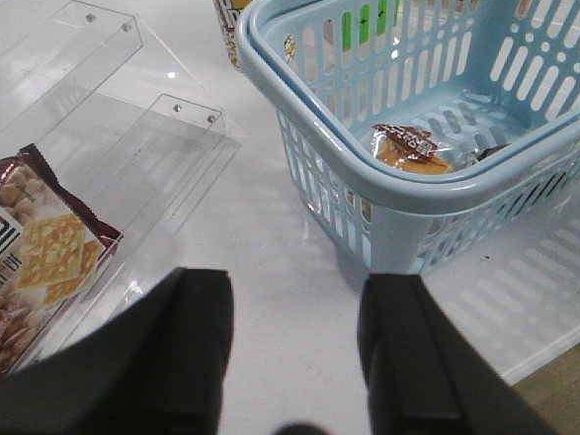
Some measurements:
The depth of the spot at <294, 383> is 37.9cm.
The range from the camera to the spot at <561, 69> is 45.1cm.
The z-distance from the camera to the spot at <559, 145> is 26.7cm.
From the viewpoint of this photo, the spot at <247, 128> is 54.5cm away.
